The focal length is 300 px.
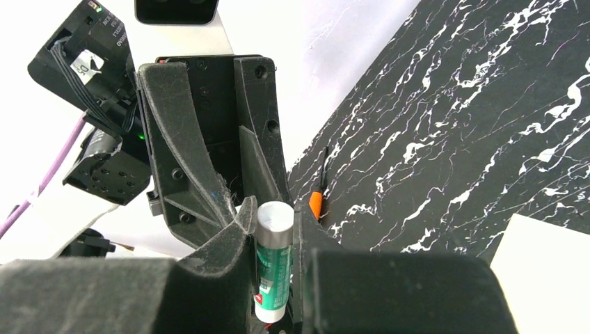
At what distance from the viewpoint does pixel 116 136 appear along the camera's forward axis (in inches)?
9.62

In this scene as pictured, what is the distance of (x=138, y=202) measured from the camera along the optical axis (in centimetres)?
73.5

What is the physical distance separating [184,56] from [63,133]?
61.7cm

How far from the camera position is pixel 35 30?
1.711ft

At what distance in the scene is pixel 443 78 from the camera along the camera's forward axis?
531 mm

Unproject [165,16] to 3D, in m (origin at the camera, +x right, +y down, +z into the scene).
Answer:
(-0.071, -0.084, 0.163)

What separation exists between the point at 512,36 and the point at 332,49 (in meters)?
0.35

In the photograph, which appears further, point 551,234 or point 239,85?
point 551,234

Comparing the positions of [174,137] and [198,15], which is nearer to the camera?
[174,137]

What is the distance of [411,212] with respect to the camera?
0.47 m

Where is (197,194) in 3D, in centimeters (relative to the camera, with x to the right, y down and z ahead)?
(-5.6, 1.4, 17.3)

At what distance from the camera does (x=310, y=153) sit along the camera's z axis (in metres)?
0.74

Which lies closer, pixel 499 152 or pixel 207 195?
pixel 207 195

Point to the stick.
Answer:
[273, 264]

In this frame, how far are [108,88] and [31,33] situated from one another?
484 mm

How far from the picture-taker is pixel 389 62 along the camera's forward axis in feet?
2.14

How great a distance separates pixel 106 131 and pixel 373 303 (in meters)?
0.27

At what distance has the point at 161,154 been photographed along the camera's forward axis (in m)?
0.17
